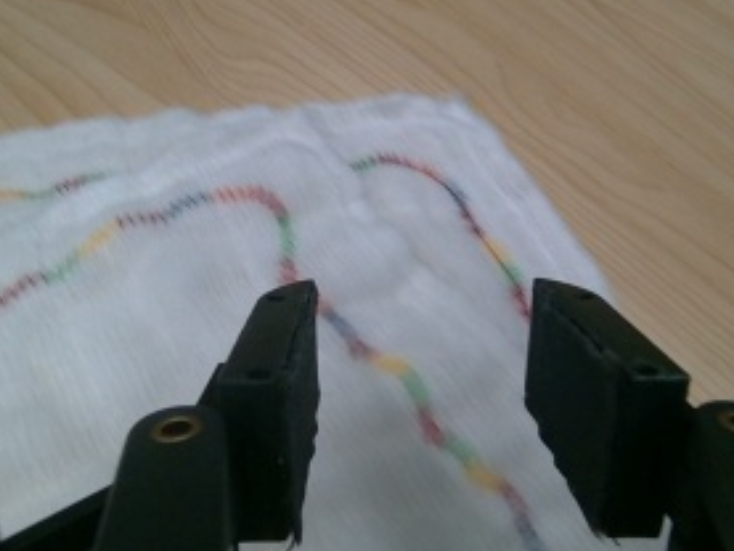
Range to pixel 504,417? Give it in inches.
5.9 inches
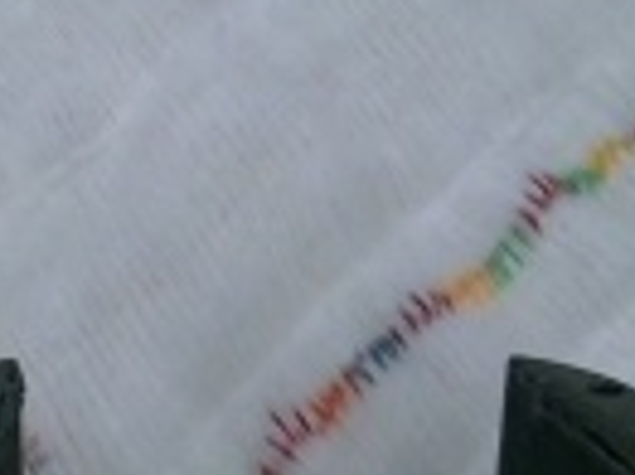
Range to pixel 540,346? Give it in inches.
6.2 inches
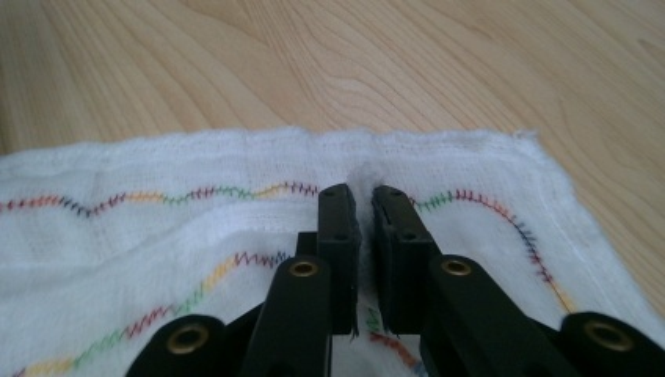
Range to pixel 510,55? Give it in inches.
6.4 inches
